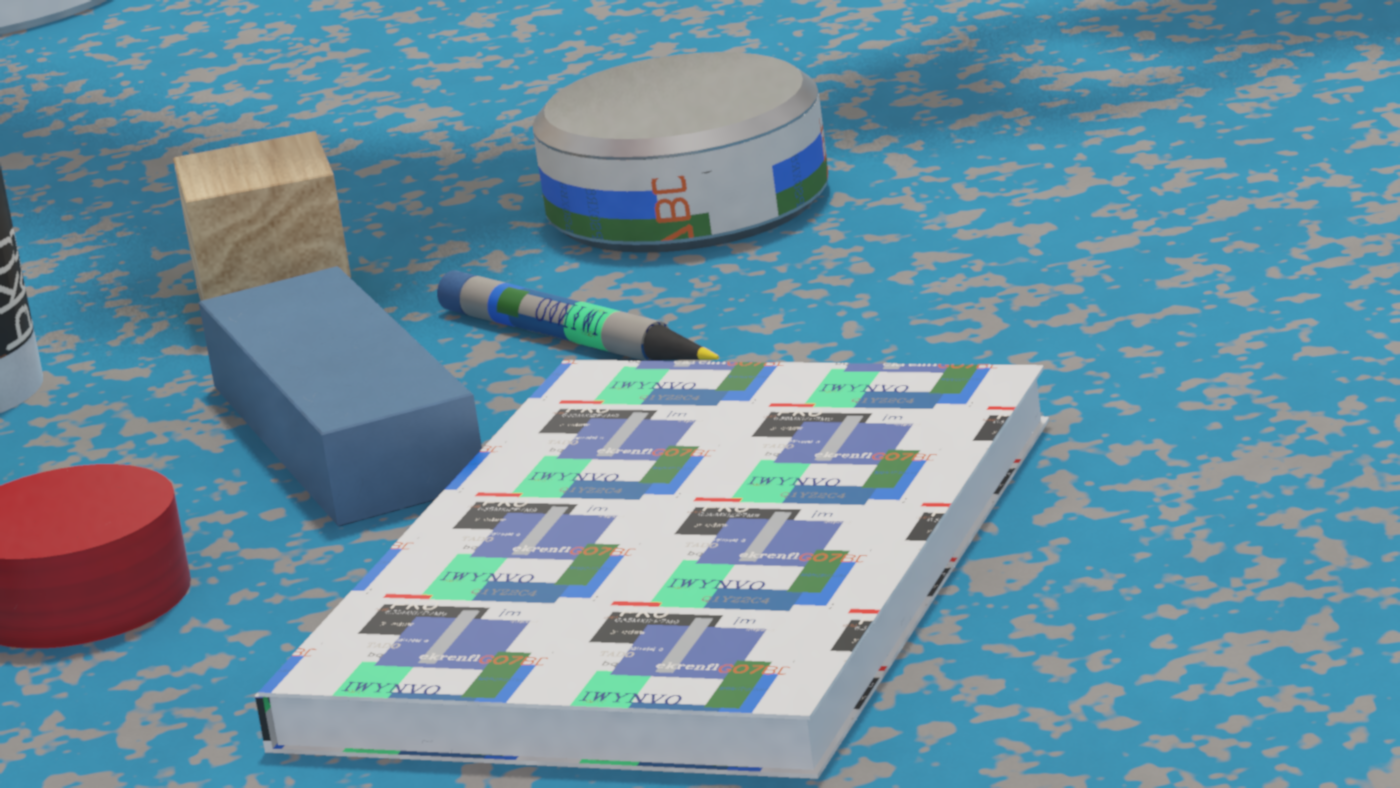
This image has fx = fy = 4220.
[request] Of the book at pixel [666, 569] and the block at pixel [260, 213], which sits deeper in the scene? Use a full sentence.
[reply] Comparing the block at pixel [260, 213] and the book at pixel [666, 569], the more distant object is the block.
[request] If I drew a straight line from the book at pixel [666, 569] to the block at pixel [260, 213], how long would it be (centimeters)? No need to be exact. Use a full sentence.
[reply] A straight line from the book at pixel [666, 569] to the block at pixel [260, 213] would be 26 cm long.
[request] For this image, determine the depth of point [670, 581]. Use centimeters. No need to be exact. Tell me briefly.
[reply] Along the camera's viewing axis, point [670, 581] is 97 cm out.
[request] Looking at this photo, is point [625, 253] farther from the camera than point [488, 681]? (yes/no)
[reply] yes
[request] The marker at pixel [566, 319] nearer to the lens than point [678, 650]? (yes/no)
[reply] no
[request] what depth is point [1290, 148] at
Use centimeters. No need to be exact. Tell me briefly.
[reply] The z-distance from the camera to point [1290, 148] is 124 cm.
